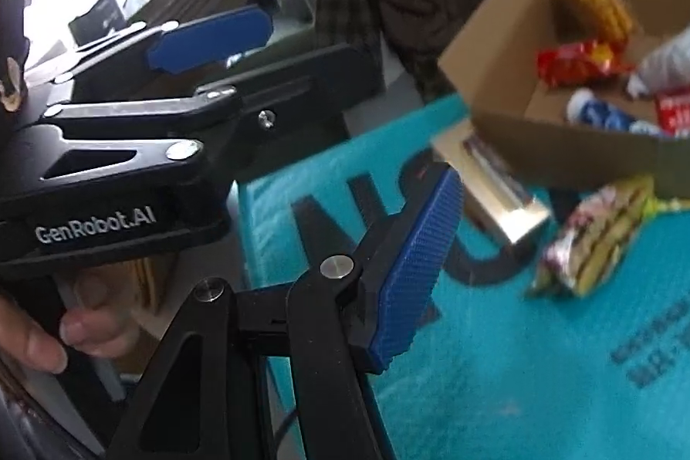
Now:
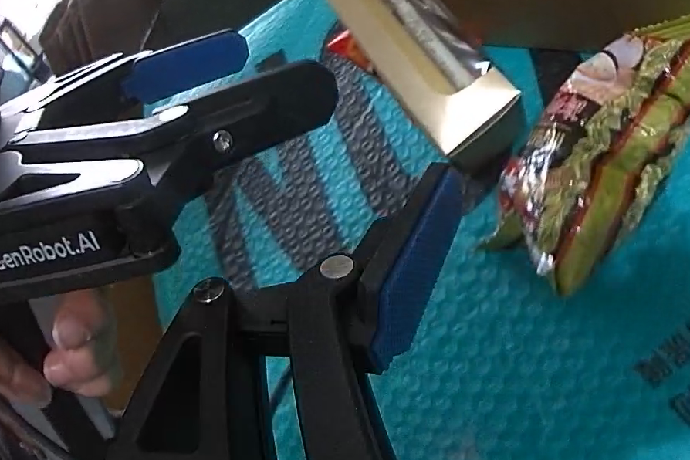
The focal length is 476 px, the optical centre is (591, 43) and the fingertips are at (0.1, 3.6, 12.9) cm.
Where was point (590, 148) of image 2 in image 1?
[591, 237]
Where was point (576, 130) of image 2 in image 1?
[584, 229]
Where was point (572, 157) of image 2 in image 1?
[582, 240]
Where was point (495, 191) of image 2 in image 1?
[528, 267]
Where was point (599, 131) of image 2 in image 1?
[594, 230]
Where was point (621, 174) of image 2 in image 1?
[604, 250]
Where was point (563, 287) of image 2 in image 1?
[570, 310]
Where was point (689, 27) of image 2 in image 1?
[638, 182]
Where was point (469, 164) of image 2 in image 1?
[517, 250]
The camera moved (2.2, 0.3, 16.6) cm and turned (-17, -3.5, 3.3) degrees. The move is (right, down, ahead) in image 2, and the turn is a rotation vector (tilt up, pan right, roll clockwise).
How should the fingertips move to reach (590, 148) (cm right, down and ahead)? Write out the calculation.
Same point in image 1: (591, 237)
Lens distortion: too large to triangulate
Estimated depth ≈ 13.1 cm
Right of the camera = (x − centre x) × depth ÷ focal length = (590 − 591) × 13.1 ÷ 476 = 0.0 cm
Down from the camera = (y − centre y) × depth ÷ focal length = (148 − 43) × 13.1 ÷ 476 = 2.9 cm
Offset = (right, down, depth) − fingertips = (0.0, 2.9, 13.1) − (0.1, 3.6, 12.9) = (-0.1, -0.7, 0.2) cm
Between the fingers? yes
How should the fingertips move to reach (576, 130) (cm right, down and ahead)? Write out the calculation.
Same point in image 1: (584, 229)
Lens distortion: too large to triangulate
Estimated depth ≈ 13.5 cm
Right of the camera = (x − centre x) × depth ÷ focal length = (576 − 591) × 13.5 ÷ 476 = -0.4 cm
Down from the camera = (y − centre y) × depth ÷ focal length = (130 − 43) × 13.5 ÷ 476 = 2.5 cm
Offset = (right, down, depth) − fingertips = (-0.4, 2.5, 13.5) − (0.1, 3.6, 12.9) = (-0.5, -1.1, 0.6) cm
Between the fingers? maybe
